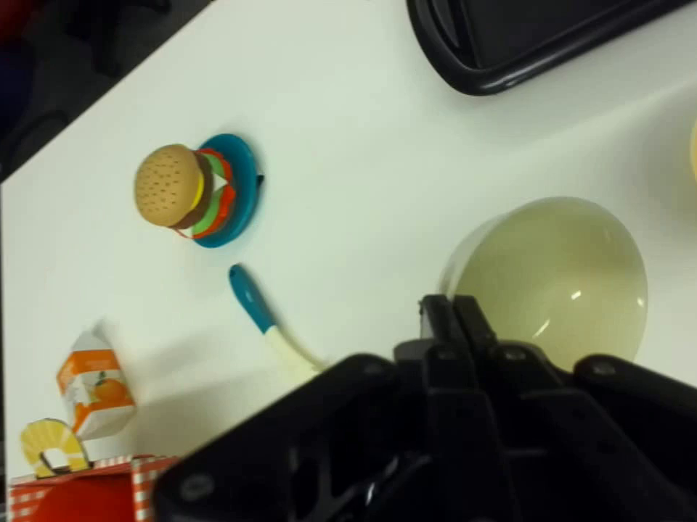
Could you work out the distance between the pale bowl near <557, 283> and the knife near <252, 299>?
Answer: About 0.257 metres.
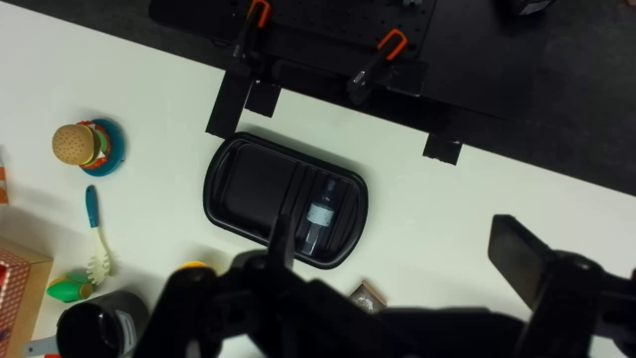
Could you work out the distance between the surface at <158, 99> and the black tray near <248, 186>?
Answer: About 0.217 metres.
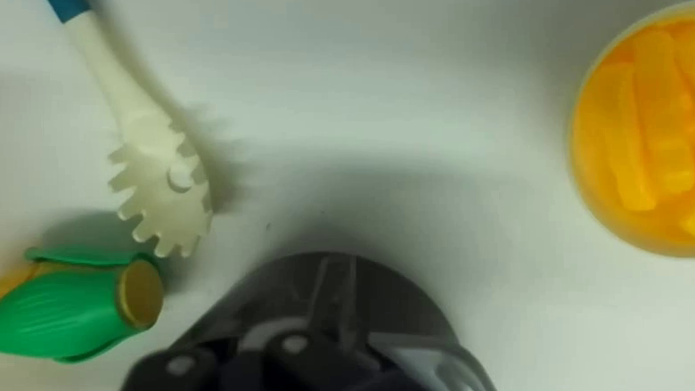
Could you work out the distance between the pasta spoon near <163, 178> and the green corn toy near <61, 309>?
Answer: About 0.060 metres.
